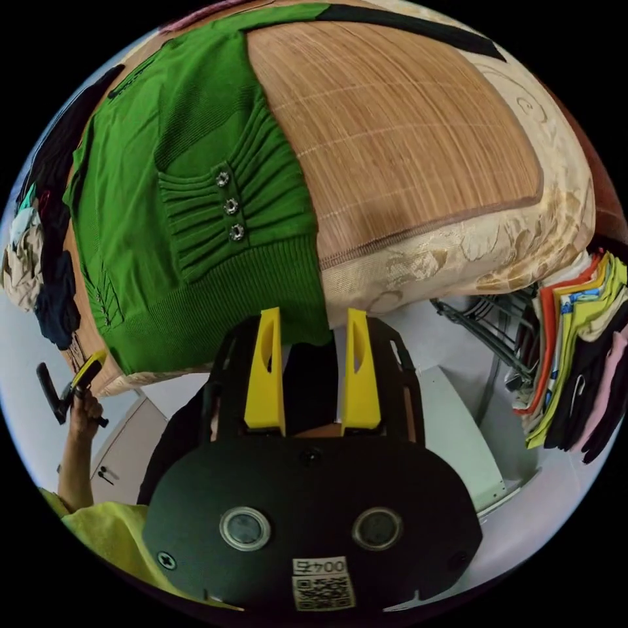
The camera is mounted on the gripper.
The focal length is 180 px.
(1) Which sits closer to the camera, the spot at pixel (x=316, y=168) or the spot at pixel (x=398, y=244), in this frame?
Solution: The spot at pixel (x=316, y=168).
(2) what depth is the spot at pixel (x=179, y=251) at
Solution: 6.6 inches.
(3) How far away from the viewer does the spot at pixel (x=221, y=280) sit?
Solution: 7.0 inches.
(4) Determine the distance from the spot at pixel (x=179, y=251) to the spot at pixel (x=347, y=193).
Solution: 7.5 inches.
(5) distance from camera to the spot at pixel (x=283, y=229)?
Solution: 6.2 inches.
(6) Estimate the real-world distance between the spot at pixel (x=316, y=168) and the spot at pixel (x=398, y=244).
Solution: 4.4 inches.
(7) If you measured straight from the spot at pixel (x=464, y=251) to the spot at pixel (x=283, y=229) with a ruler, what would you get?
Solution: 7.9 inches.
